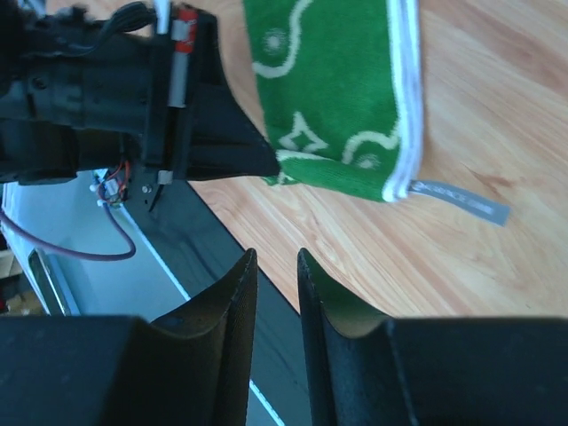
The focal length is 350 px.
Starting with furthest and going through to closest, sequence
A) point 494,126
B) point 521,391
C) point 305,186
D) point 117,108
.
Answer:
point 305,186 → point 494,126 → point 117,108 → point 521,391

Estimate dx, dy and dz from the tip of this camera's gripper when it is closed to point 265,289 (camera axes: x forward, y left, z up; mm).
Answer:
(204, 14, -60)

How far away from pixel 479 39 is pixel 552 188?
0.323 feet

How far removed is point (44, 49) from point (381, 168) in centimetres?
20.9

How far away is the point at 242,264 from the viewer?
12.4cm

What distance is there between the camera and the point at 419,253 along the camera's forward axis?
25.3 cm

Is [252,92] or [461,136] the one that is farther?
[252,92]

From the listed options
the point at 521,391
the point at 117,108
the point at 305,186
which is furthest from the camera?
the point at 305,186

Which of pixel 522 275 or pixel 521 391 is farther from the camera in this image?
pixel 522 275

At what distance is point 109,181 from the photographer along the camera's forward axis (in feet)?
1.583

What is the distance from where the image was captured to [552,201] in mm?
200

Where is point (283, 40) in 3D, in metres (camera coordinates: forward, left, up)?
(0.266, -0.003, 0.133)

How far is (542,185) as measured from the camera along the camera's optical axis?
0.659ft

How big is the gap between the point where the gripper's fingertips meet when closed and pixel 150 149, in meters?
0.103

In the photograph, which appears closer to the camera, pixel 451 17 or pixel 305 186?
pixel 451 17

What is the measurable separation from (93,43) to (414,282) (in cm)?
25.7

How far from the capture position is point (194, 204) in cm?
39.1

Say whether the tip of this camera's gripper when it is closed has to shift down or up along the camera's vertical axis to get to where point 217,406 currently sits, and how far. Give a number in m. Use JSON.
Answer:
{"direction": "down", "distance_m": 0.017}

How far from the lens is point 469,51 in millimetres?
209

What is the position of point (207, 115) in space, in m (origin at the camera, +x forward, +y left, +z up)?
(0.222, 0.047, 0.062)

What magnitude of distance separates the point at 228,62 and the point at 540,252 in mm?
289

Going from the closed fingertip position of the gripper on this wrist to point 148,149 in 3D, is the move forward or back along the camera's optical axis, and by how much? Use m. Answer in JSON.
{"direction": "forward", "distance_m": 0.046}

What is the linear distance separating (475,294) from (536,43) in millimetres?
158

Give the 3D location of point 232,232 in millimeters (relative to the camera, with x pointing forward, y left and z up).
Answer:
(367, 50, -23)

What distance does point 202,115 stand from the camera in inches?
8.68

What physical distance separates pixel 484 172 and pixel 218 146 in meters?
0.174

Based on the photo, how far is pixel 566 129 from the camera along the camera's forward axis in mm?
190
